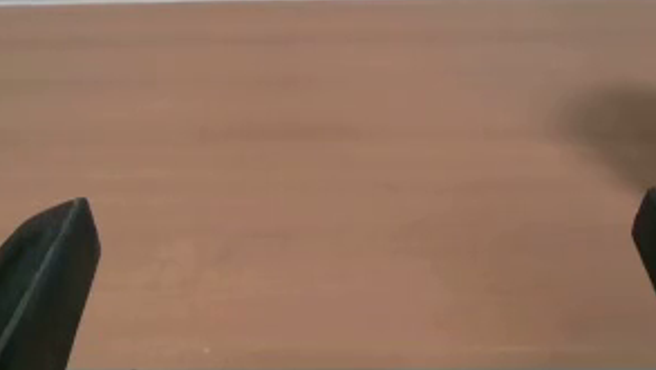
Please tell me the depth of the surface at (319,310) as seen from the camera. 17.6 inches
How far does the camera sit from the surface at (222,77)? 29.2 inches
How far back from the lens is the surface at (598,149)? 24.3 inches
If you stretched a string from the surface at (598,149) straight to the surface at (341,173), how long would it be? 8.6 inches
the depth at the surface at (442,276)? 18.7 inches
depth of the surface at (558,211) 21.2 inches
ok so the surface at (475,57) and the surface at (341,173), which one is further away from the camera in this shot the surface at (475,57)
How far from the surface at (475,57) is the surface at (442,276)? 14.5 inches
